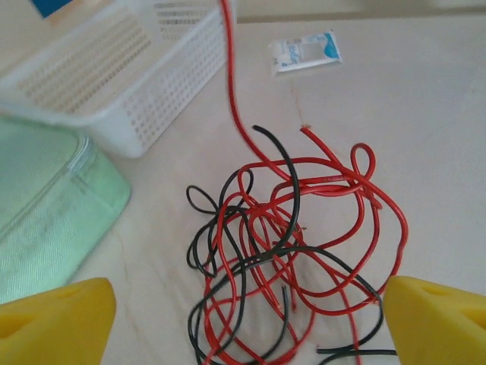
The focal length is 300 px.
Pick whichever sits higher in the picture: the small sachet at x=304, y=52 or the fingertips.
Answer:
The small sachet at x=304, y=52.
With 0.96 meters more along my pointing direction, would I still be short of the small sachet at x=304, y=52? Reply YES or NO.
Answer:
NO.
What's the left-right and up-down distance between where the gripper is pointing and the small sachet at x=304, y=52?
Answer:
Right by 0.091 meters and up by 0.054 meters.
